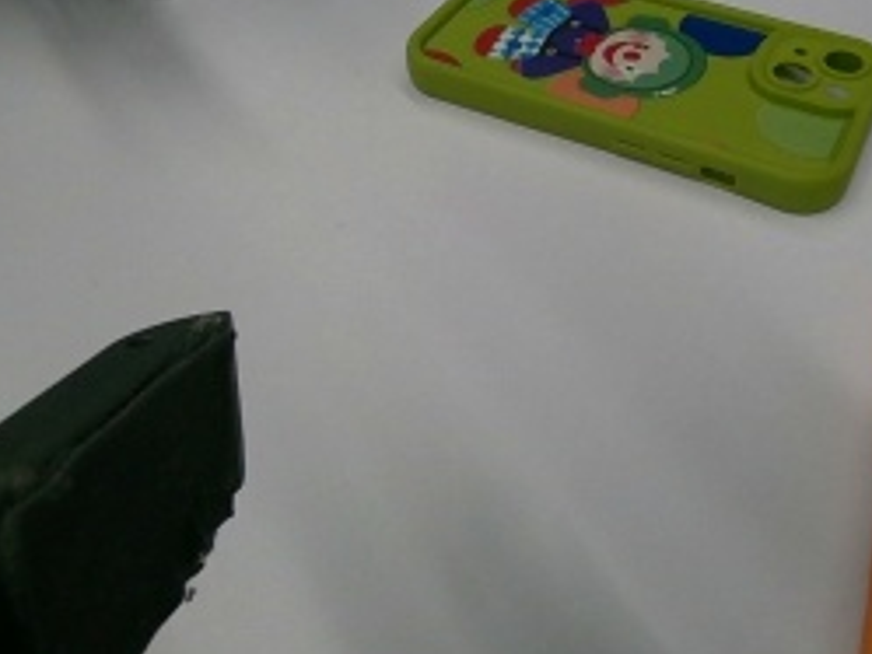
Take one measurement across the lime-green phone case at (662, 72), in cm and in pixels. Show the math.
Physical size: about 15.0 cm
Opposite edges: (449, 3), (865, 139)
Size in pixels = sqrt((865 - 449)^2 + (139 - 3)^2) = 438 px
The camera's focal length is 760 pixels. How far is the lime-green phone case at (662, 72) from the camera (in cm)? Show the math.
Distance from the camera = focal length * physical size / size in pixels = 760 * 15.0 / 438 = 26.0 cm
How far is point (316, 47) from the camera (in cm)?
28.7
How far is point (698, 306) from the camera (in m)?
0.203
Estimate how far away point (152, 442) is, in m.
0.061
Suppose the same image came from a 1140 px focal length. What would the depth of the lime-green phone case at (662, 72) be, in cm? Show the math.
Distance from the camera = focal length * physical size / size in pixels = 1140 * 15.0 / 438 = 39.0 cm
